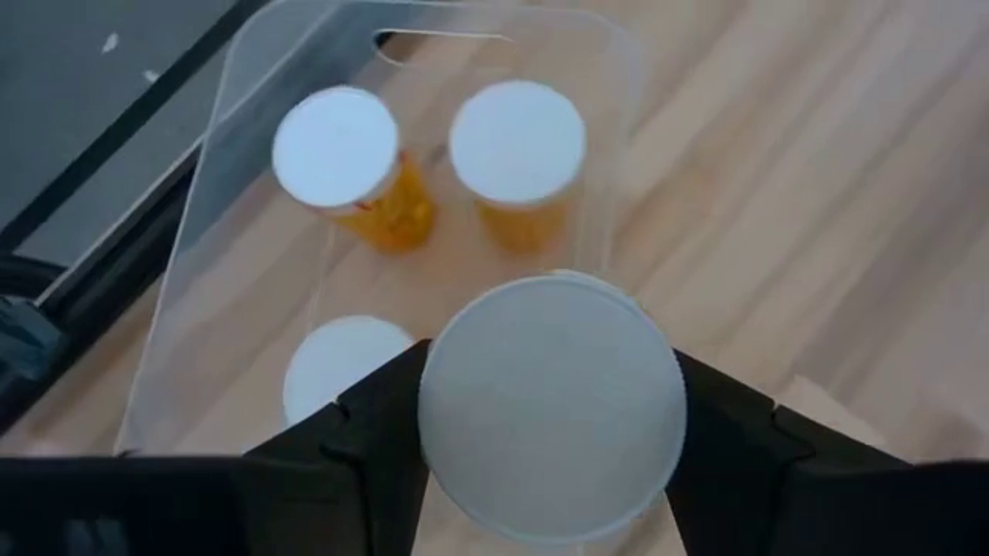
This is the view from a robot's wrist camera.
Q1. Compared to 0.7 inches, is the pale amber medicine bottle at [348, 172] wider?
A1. Yes.

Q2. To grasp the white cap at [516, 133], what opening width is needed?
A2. 1.7 inches.

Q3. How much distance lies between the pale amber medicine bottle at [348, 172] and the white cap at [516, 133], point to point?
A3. 2.3 inches.

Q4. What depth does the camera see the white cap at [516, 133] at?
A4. 6.5 inches.

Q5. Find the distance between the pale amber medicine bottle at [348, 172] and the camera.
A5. 6.5 inches.

